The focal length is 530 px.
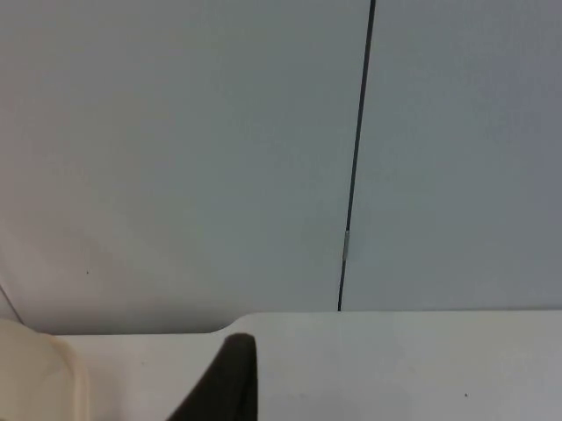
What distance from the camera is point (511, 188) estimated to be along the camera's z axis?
1.668ft

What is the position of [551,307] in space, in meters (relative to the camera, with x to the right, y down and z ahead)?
(0.332, 0.100, 0.660)

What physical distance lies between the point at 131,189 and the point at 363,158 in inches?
8.71

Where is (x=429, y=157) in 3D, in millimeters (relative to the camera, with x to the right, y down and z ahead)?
(134, -61, 480)

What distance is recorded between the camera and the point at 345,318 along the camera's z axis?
66.0cm

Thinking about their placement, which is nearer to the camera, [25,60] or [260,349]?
[25,60]

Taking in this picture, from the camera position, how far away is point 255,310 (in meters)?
0.664

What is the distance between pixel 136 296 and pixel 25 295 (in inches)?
5.10

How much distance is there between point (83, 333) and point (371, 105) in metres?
0.484

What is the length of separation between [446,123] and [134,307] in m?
0.422

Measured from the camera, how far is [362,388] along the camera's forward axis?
1.949 ft

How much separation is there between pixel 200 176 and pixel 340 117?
14.2 centimetres

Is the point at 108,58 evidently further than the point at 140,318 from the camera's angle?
No

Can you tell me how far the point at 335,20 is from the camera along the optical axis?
0.384 meters

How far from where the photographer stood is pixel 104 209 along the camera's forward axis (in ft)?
1.750

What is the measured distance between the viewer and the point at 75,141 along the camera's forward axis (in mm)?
470

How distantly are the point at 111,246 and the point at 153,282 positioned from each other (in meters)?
0.072

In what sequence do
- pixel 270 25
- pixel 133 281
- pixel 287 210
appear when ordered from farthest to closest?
pixel 133 281 > pixel 287 210 > pixel 270 25

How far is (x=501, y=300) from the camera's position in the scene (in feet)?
2.127

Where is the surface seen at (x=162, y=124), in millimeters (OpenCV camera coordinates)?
(-100, -86, 454)

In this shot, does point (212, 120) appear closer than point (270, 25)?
No

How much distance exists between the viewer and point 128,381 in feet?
1.987

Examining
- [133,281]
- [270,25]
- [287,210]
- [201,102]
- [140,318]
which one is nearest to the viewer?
[270,25]
